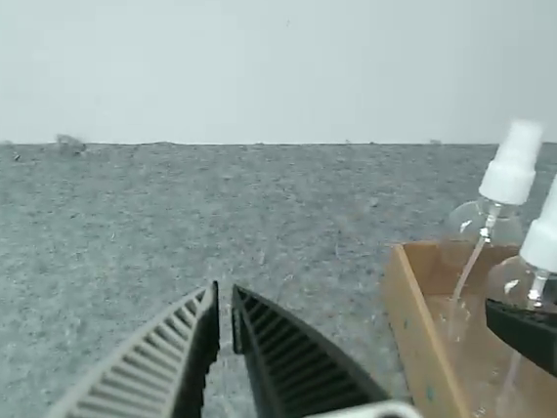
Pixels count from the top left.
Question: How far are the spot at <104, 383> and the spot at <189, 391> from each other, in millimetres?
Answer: 17 mm

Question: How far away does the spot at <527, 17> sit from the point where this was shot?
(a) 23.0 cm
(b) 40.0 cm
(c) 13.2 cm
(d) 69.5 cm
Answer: (b) 40.0 cm

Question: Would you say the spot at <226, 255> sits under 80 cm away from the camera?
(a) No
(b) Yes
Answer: (b) Yes

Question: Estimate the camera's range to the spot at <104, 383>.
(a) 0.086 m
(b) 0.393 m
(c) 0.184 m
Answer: (a) 0.086 m

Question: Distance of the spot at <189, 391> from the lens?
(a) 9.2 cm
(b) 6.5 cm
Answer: (a) 9.2 cm

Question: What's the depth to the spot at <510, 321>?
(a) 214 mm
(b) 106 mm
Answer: (a) 214 mm

